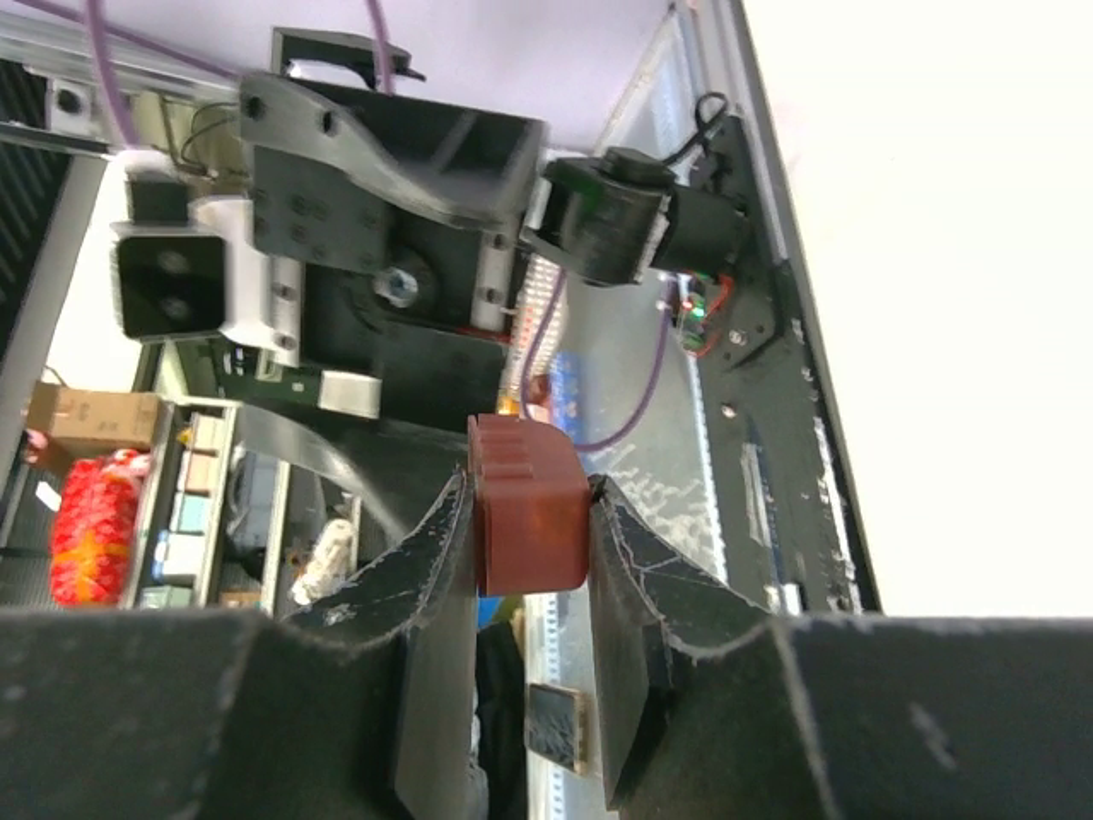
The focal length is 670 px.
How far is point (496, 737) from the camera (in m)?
1.007
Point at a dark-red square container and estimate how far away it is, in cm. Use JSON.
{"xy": [531, 506], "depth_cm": 12.5}
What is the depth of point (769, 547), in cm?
42.6
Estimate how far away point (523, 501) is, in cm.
12.5
